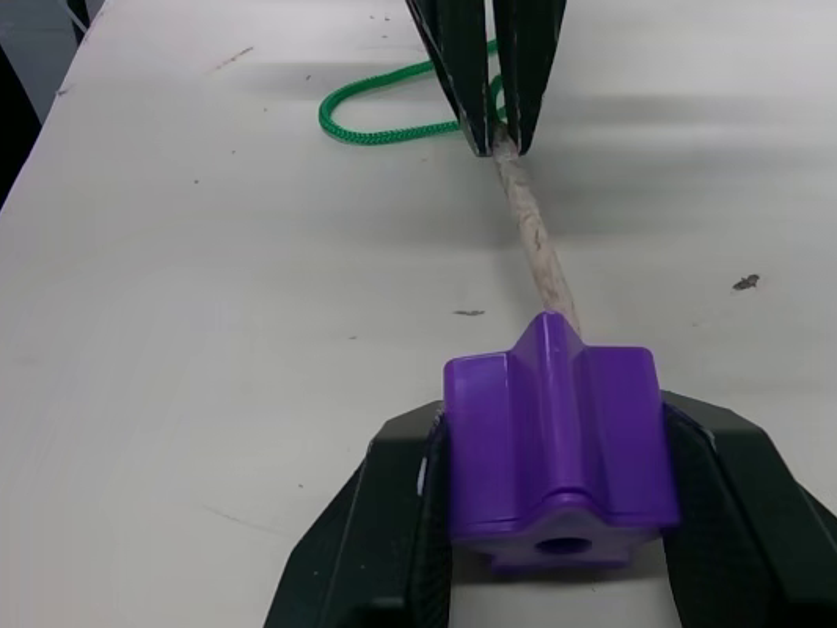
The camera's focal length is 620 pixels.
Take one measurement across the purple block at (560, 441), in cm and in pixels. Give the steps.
Real size ≈ 3.5 cm
Opposite edges: (555, 312), (565, 563)
Size in the image = √((565 - 555)² + (563 - 312)²) = 251 px
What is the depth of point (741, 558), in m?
0.063
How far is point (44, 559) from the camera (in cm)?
9.0
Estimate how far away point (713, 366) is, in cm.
11.7
